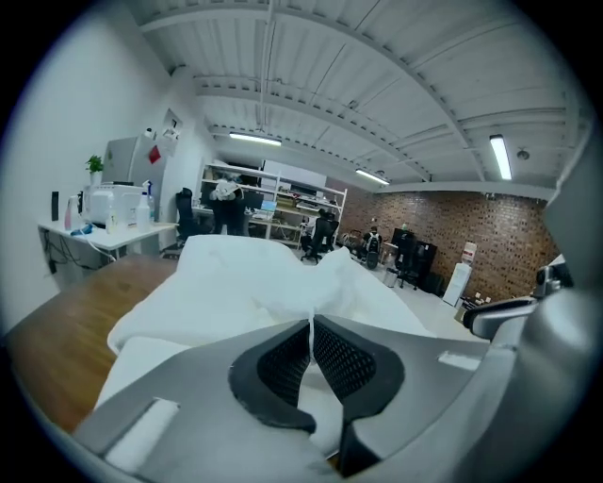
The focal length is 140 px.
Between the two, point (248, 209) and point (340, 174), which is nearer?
point (248, 209)

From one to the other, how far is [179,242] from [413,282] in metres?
5.031

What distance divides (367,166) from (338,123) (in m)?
2.132

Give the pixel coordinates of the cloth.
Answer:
(246, 284)

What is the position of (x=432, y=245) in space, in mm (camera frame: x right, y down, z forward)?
(2975, -8, 2631)

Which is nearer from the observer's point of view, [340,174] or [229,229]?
[229,229]

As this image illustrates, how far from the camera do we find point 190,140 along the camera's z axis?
192.5 cm

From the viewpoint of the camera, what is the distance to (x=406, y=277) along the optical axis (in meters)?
2.876

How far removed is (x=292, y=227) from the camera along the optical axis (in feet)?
11.970

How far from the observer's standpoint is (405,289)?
257.5 cm

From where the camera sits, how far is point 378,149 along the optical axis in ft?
8.591

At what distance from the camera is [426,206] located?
3017 millimetres

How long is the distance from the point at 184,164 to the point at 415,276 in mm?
5220

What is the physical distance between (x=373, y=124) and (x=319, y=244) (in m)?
2.469

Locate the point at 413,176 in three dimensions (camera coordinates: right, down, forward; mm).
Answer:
(3098, -1980, 3234)

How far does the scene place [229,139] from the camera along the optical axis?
306.7cm

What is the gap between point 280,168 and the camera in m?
4.862

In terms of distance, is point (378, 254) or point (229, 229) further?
point (378, 254)
